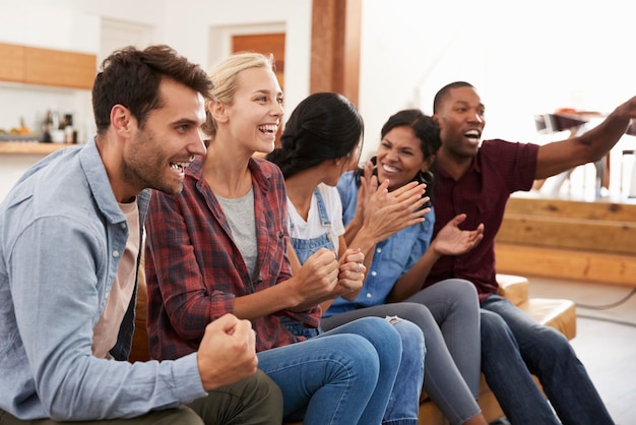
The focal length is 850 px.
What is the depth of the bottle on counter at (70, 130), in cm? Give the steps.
Endpoints: (68, 113), (71, 144)
Real size ~ 27.7 cm
Size in pixels = sqrt((71 - 68)**2 + (144 - 113)**2) = 31 px
Distance from the camera = focal length * real size / size in pixels = 850 * 27.7 / 31 = 759.5 cm
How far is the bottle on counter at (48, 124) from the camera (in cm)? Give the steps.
Endpoints: (48, 110), (46, 143)
Real size ~ 29.5 cm
Size in pixels = sqrt((48 - 46)**2 + (143 - 110)**2) = 33 px
Distance from the camera = focal length * real size / size in pixels = 850 * 29.5 / 33 = 759.8 cm
